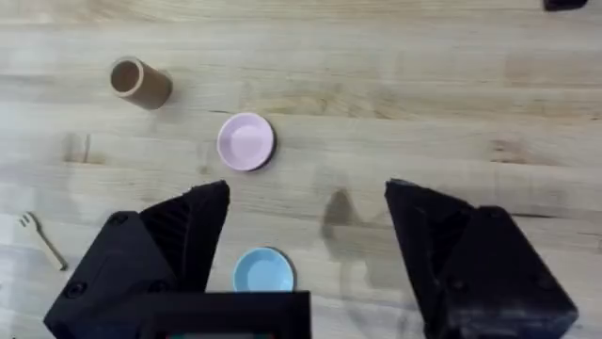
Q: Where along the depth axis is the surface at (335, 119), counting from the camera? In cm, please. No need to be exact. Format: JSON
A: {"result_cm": 45}
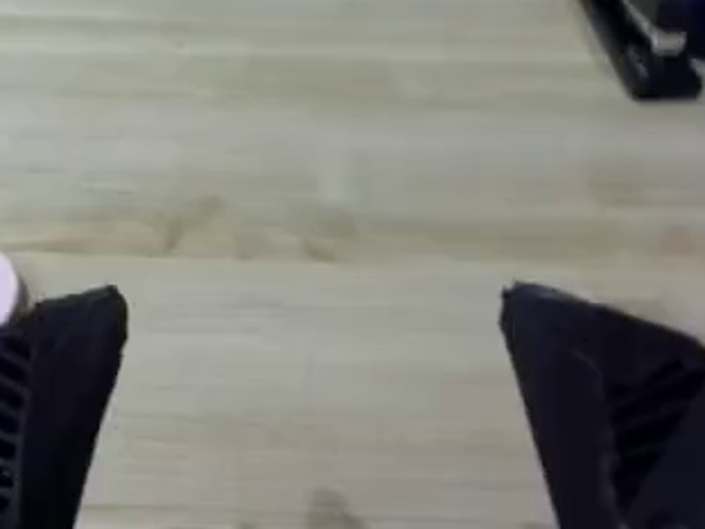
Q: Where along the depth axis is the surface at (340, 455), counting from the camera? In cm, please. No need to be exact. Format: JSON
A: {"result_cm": 33}
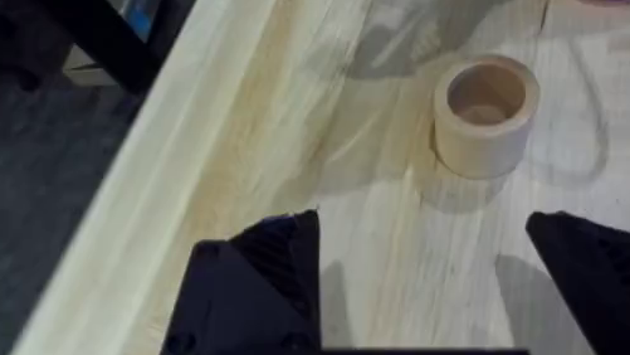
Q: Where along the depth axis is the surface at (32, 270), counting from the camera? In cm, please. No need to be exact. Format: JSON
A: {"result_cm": 146}
